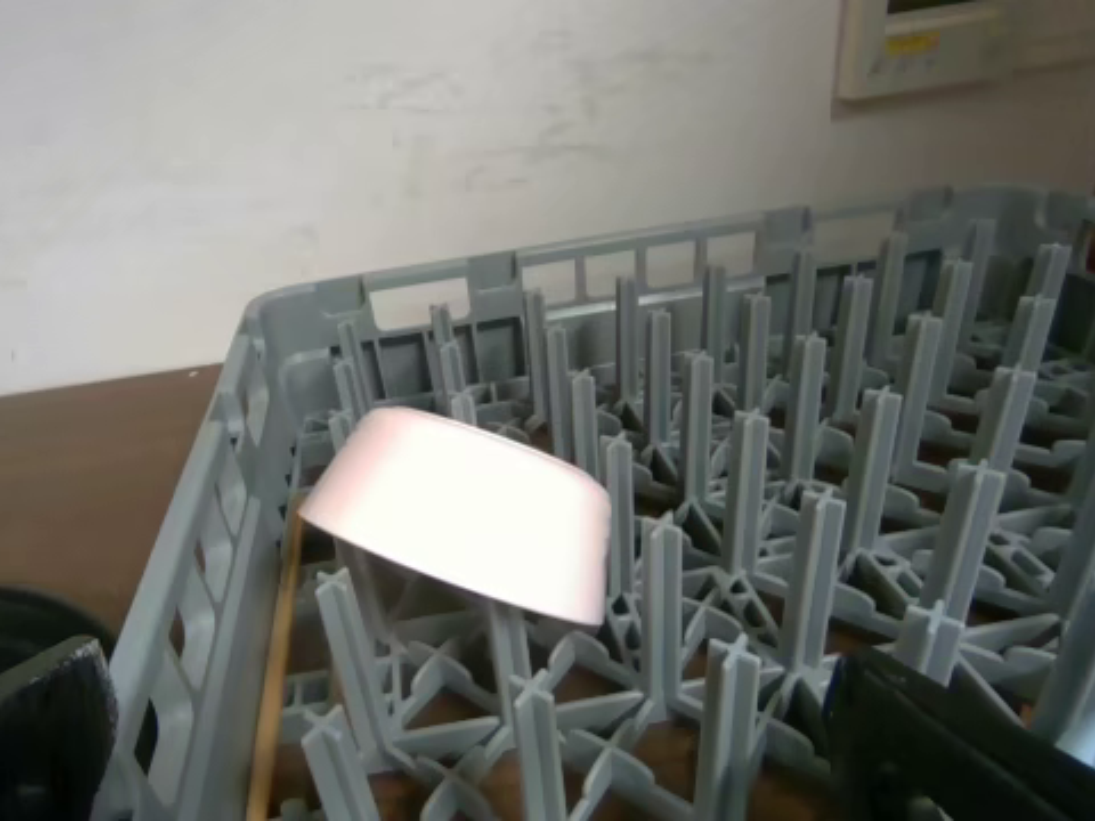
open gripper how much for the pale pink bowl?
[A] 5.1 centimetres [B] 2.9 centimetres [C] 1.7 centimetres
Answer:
A
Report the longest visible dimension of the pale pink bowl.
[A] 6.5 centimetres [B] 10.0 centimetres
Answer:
B
